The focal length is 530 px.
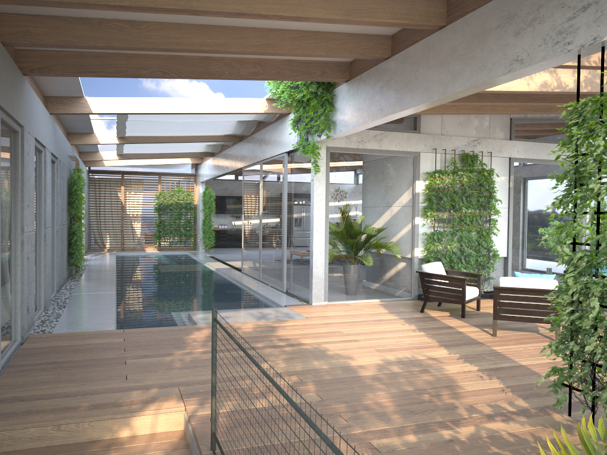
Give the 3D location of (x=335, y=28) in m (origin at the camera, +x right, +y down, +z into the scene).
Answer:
(0.36, -2.25, 5.95)

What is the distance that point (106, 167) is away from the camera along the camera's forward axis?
20.2m

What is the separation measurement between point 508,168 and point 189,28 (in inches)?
273

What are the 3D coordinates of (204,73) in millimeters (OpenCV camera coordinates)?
(-1274, -1973, 6744)

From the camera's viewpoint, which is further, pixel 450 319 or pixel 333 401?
pixel 450 319

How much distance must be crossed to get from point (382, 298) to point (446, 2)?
5.34 m

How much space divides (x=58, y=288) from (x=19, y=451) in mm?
6630

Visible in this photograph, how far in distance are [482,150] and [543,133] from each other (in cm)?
155

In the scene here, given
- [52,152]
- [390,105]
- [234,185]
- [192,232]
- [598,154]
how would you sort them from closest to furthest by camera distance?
[598,154], [390,105], [52,152], [192,232], [234,185]

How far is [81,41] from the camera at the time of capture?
203 inches

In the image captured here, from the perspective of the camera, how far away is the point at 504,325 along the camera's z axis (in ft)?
24.0

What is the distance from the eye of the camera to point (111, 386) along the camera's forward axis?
454 cm

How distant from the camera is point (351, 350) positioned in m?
5.86

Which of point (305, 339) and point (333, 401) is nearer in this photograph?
point (333, 401)

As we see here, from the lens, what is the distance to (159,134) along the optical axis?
1239 centimetres

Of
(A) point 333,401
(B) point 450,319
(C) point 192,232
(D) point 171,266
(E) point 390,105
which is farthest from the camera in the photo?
(C) point 192,232

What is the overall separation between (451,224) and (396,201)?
1140 millimetres

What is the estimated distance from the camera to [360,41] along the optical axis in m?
6.18

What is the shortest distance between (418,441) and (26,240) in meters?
5.05

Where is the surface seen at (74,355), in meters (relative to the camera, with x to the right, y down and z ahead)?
(-2.40, 1.34, 5.50)

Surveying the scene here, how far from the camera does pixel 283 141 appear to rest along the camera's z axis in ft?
33.9

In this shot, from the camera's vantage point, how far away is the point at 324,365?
5271mm

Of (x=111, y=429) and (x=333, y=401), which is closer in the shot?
(x=111, y=429)
